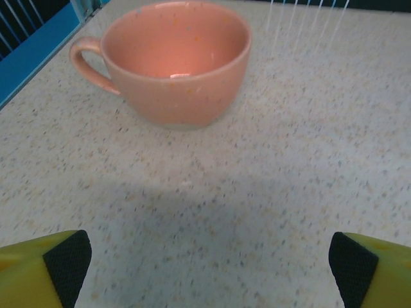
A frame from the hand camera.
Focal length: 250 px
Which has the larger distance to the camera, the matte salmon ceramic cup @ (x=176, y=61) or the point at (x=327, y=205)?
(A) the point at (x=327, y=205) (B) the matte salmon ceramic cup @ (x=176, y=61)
(B) the matte salmon ceramic cup @ (x=176, y=61)
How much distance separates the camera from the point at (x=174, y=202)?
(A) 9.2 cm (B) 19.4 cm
(B) 19.4 cm
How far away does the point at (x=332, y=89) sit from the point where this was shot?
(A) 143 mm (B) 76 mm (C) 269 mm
(C) 269 mm
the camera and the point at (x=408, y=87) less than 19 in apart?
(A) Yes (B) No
(A) Yes
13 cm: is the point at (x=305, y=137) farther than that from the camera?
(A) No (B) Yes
(B) Yes
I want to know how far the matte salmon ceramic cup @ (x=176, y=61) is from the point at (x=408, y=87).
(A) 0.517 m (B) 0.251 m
(B) 0.251 m
